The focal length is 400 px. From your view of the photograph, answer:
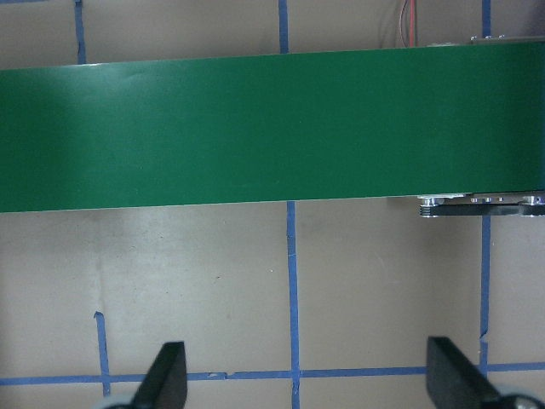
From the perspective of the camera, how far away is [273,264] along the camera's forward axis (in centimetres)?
49.3

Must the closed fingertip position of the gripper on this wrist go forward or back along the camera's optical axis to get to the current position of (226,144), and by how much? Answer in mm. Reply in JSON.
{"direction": "forward", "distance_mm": 248}

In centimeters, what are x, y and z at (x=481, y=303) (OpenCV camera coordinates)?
(25.8, 12.4, 49.3)

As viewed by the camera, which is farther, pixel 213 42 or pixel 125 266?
pixel 125 266

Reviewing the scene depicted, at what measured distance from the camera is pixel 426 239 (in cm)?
48.6

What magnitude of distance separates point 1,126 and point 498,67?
1.688 ft

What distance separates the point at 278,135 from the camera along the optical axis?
0.41 meters

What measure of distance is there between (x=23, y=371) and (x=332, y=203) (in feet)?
1.50

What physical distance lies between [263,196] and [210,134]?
8.4 cm

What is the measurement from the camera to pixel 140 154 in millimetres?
412

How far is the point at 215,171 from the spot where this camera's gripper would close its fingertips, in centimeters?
27.7

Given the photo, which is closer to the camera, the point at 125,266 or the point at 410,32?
the point at 410,32

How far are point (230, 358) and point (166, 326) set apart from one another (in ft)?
0.30

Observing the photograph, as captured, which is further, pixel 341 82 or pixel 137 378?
pixel 137 378

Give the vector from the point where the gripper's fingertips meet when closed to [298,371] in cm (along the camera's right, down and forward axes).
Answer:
(1.9, 15.5, 34.6)

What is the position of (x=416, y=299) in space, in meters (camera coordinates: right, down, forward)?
(0.178, 0.118, 0.494)

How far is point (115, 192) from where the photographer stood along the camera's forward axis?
41.5cm

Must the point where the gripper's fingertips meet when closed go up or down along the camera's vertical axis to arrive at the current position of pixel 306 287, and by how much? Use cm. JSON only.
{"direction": "down", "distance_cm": 4.6}

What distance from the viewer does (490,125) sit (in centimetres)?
40.1

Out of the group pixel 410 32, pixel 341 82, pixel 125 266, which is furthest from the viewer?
pixel 125 266

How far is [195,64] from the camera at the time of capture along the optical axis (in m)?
0.40

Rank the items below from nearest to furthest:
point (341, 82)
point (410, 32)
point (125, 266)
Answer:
point (341, 82) → point (410, 32) → point (125, 266)

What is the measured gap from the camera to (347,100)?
401 millimetres

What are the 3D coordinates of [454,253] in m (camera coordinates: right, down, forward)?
(0.221, 0.060, 0.487)

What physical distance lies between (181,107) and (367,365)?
38.4 cm

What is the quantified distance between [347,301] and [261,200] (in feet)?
0.60

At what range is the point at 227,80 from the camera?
1.320ft
